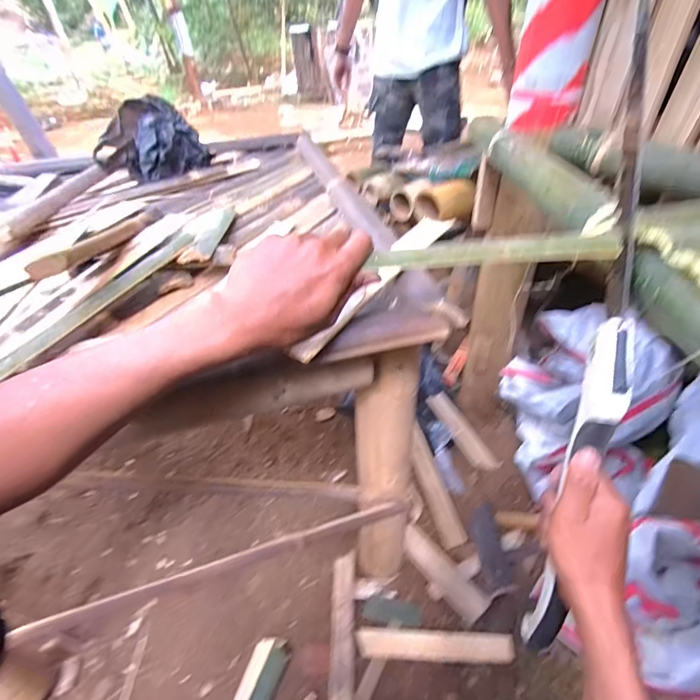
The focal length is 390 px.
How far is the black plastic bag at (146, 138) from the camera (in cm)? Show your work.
Edges: (93, 155), (213, 155)
Real size: about 23.2 cm
Apparent size = 213 - 93 = 120 px
Distance = focal length * real size / apparent size = 390 * 23.2 / 120 = 75.4 cm
